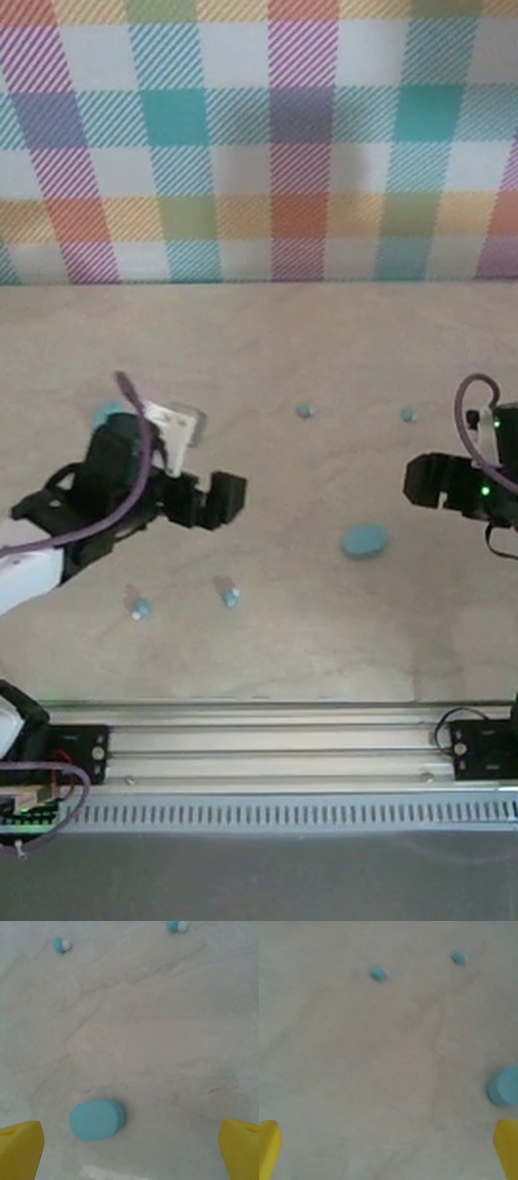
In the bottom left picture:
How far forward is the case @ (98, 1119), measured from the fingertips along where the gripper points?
9.5 centimetres
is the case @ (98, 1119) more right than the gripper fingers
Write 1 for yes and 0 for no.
0
